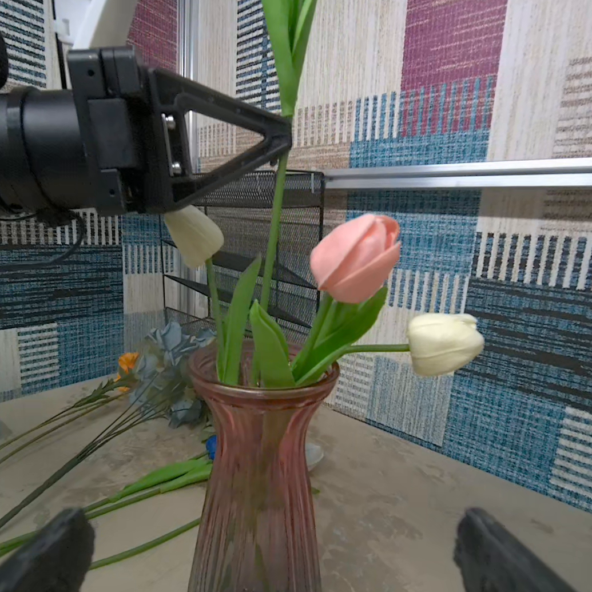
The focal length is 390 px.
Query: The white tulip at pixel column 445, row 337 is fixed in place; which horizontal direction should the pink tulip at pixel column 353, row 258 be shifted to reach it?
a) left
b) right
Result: b) right
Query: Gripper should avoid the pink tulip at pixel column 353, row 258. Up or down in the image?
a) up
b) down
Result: b) down
